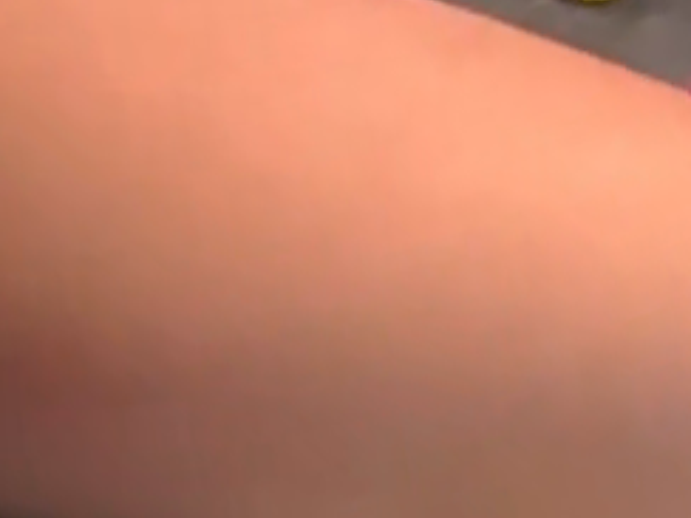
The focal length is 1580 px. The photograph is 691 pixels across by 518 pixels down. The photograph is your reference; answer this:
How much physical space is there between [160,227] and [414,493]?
5.7 cm

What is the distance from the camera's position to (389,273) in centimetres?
23.5

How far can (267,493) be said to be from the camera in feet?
0.840

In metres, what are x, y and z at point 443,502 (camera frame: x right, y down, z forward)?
(0.015, 0.038, 0.249)

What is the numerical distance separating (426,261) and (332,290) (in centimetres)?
1.5

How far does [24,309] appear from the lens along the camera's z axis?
0.255m

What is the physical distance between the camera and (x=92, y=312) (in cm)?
25.3

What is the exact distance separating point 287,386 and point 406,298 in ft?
0.081

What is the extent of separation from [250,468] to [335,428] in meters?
0.017

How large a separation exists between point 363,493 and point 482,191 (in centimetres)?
5.4

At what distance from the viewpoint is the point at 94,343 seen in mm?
253

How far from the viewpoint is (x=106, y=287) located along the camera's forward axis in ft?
0.827

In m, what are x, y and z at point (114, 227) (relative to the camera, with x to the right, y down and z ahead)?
(-0.035, -0.005, 0.251)

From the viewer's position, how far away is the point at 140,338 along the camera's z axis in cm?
25.2

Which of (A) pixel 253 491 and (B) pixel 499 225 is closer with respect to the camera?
(B) pixel 499 225

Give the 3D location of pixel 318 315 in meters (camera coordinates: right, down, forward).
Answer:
(-0.004, 0.009, 0.241)

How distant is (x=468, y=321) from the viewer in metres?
0.237

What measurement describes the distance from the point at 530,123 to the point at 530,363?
0.036 meters

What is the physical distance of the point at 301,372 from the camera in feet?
0.803
